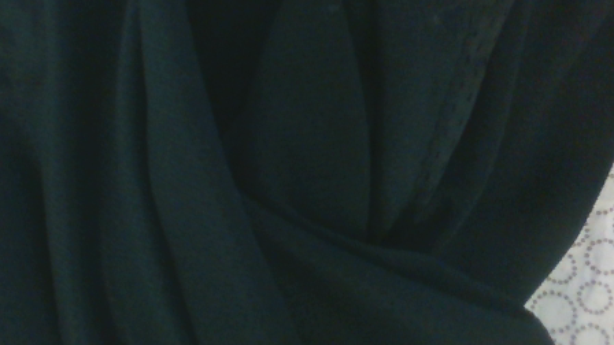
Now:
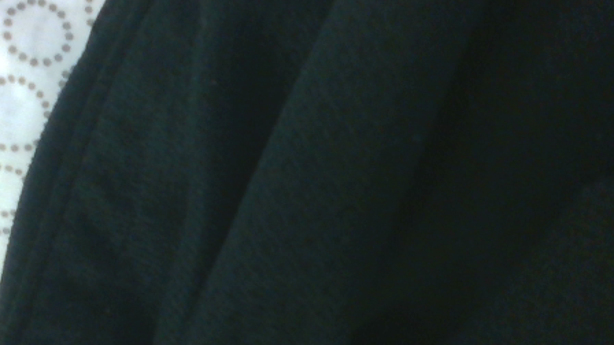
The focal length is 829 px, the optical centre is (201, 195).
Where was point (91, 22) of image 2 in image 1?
out of view
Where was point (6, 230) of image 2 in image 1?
out of view
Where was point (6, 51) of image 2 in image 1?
out of view
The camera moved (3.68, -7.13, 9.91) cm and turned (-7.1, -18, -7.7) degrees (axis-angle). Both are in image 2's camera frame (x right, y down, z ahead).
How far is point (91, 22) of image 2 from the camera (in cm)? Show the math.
Same point in image 1: out of view, so can't triangulate
Depth by eye: about 17.1 cm
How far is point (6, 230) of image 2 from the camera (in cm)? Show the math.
Same point in image 1: out of view, so can't triangulate
Depth by eye: about 18.6 cm
